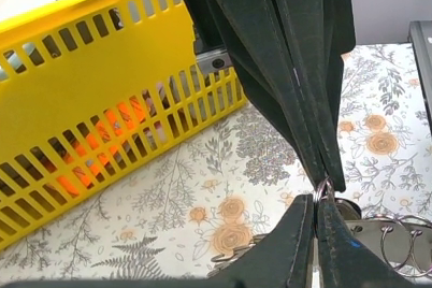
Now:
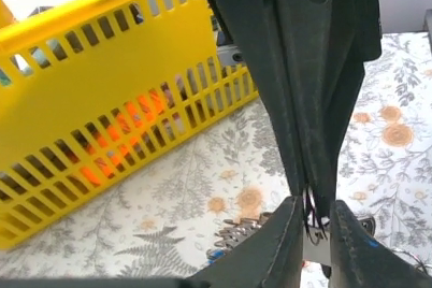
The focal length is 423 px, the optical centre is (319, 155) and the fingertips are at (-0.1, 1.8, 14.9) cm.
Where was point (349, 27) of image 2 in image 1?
[330, 15]
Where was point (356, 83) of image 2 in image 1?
[339, 72]
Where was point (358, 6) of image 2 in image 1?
out of view
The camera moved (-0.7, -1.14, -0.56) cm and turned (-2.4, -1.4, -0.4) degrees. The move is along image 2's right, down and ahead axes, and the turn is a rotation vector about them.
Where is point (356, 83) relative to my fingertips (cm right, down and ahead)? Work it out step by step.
In image 1: (339, 72)
Lens distortion: small
Without the rotation = (339, 72) rotated by (2.4, 1.4, 0.4) degrees = (350, 53)
Shift in y = 53 - 83 = -30 px
Pixels from centre = 53 - 155 = -102 px
Depth = (focal length * move down - pixels from centre * move ahead) / shift = (423 * (-1.14) - (-102) * (-0.56)) / (-30) = (-482.22 - 57.12) / (-30) = -539.34 / (-30) = 18.0 cm
Right of the camera = (x - centre x) * depth / focal length = (356 - 319) * 18.0 / 423 = 1.6 cm
Down from the camera = (y - centre y) * depth / focal length = (83 - 155) * 18.0 / 423 = -3.1 cm
From the fingertips = (right, down, depth) - fingertips = (1.6, -3.1, 18.0) - (-0.1, 1.8, 14.9) = (1.7, -4.9, 3.1) cm
Is that point where the fingertips would close? no
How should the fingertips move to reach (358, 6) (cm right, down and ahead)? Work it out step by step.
In image 1: out of view, so can't triangulate
Depth by eye ≈ 17.5 cm
Right of the camera = (x - centre x) * depth / focal length = (358 - 319) * 17.5 / 423 = 1.6 cm
Down from the camera = (y - centre y) * depth / focal length = (6 - 155) * 17.5 / 423 = -6.2 cm
From the fingertips = (right, down, depth) - fingertips = (1.6, -6.2, 17.5) - (-0.1, 1.8, 14.9) = (1.7, -8.0, 2.6) cm
Is that point where the fingertips would close? no
